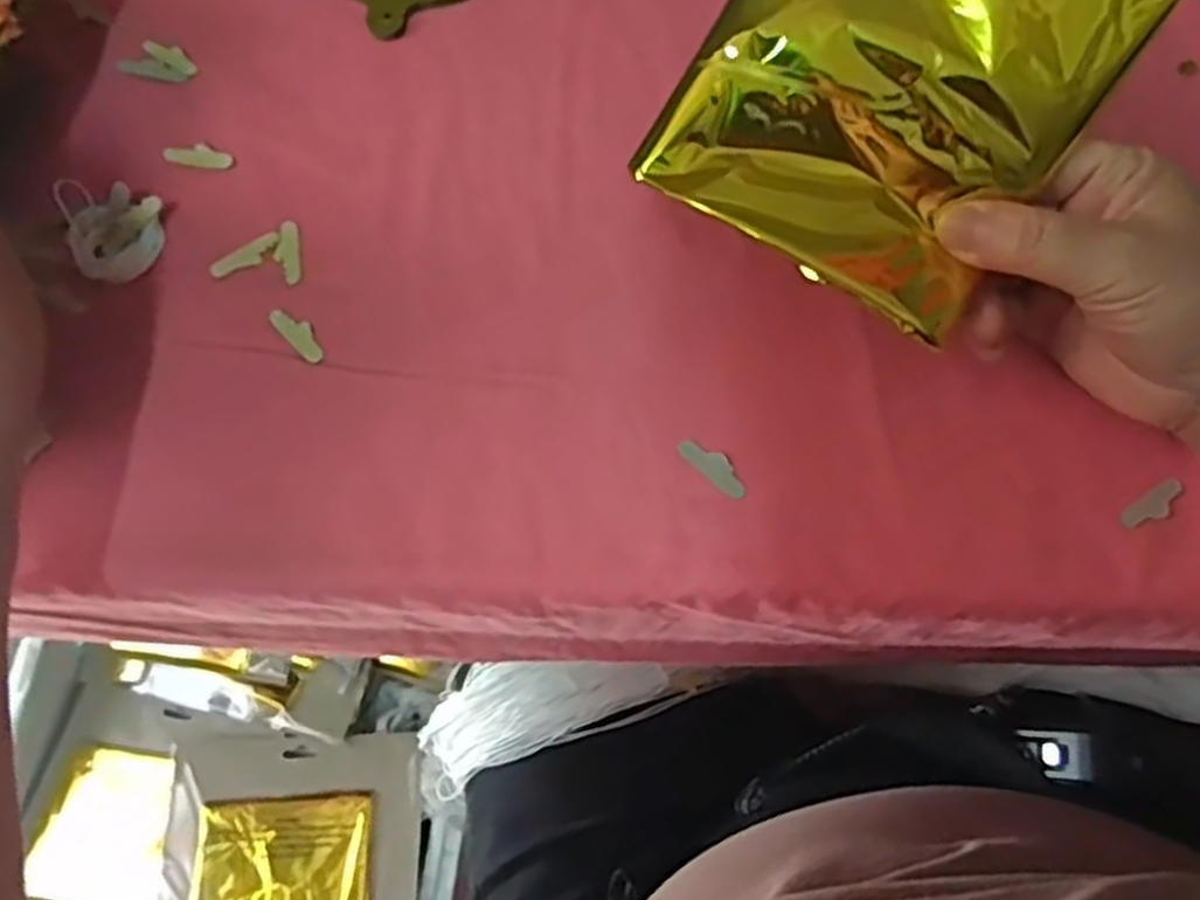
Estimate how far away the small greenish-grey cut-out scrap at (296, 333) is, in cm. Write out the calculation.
Endpoints: (272, 310), (322, 362)
Actual size ≈ 2.6 cm
Size in the image = √((322 - 272)² + (362 - 310)²) = 72 px
Focal length ≈ 900 px
Depth = focal length × actual size / size in the image = 900 × 2.6 / 72 = 32.5 cm
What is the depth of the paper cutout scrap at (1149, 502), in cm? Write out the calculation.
Endpoints: (1123, 527), (1183, 486)
Actual size ≈ 2.4 cm
Size in the image = √((1183 - 1123)² + (527 - 486)²) = 73 px
Depth = focal length × actual size / size in the image = 900 × 2.4 / 73 = 29.6 cm
